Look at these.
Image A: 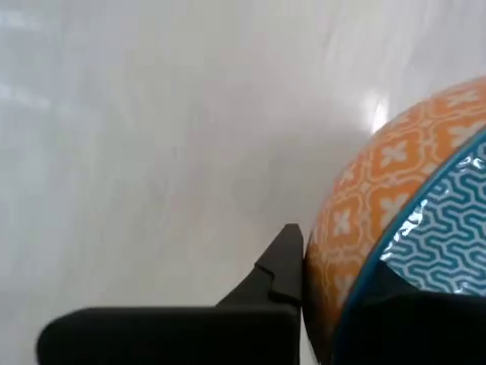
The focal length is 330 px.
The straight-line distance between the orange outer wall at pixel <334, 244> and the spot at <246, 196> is 121 millimetres.
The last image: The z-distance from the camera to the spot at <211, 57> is 182 millimetres.
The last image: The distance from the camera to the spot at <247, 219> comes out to 190 millimetres.
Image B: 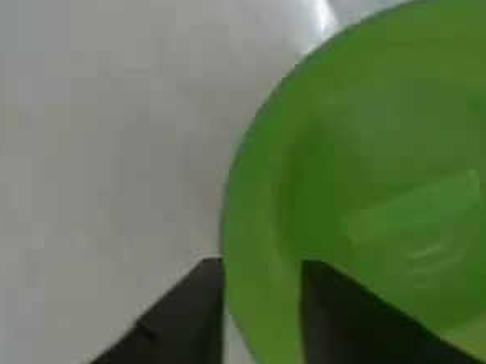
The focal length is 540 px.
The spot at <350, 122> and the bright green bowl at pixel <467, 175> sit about 42 millimetres from each other.
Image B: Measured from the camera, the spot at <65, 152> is 199 millimetres away.
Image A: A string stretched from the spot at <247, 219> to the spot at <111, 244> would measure 79 millimetres.
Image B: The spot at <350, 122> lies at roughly 173 millimetres from the camera.
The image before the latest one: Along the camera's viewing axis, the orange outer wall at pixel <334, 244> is 69 millimetres out.
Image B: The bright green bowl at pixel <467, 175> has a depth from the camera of 177 millimetres.
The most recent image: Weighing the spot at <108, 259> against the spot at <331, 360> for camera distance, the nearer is the spot at <331, 360>.
